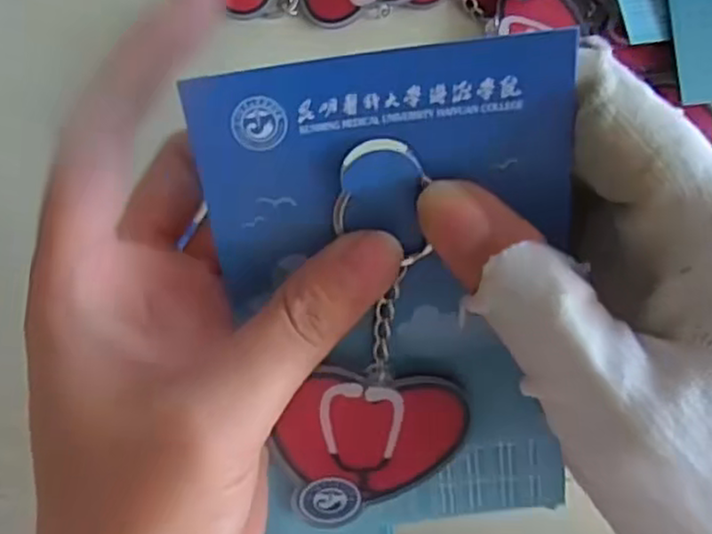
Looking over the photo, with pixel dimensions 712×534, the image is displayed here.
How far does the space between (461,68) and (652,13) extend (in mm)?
208

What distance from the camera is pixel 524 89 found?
14.2 cm

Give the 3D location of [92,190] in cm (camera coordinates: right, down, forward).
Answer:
(-5.9, -1.7, 14.8)

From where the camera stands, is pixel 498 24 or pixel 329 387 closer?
pixel 329 387

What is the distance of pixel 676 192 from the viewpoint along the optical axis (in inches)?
5.39

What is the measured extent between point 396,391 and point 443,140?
0.065 m

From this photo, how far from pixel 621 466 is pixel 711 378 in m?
0.022

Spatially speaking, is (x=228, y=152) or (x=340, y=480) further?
(x=340, y=480)

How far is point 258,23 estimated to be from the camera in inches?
11.36

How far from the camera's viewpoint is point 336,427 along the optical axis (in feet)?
0.596

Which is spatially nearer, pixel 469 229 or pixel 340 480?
pixel 469 229

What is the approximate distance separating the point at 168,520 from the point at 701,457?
9.8cm

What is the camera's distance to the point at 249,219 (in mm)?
158

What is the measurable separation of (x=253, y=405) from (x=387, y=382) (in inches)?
1.69

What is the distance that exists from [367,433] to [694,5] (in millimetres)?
239

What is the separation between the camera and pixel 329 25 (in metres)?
0.289

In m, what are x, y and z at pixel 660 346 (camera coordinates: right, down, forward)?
(0.057, 0.015, 0.142)

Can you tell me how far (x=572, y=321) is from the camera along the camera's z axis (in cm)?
13.7

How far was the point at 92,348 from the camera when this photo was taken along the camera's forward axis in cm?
14.4

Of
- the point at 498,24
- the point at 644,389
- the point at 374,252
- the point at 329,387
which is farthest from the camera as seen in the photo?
the point at 498,24

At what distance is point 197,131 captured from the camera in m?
0.147

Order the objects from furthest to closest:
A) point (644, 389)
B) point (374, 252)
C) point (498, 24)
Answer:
point (498, 24) → point (374, 252) → point (644, 389)

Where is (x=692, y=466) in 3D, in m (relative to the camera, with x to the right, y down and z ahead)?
(0.059, 0.035, 0.134)
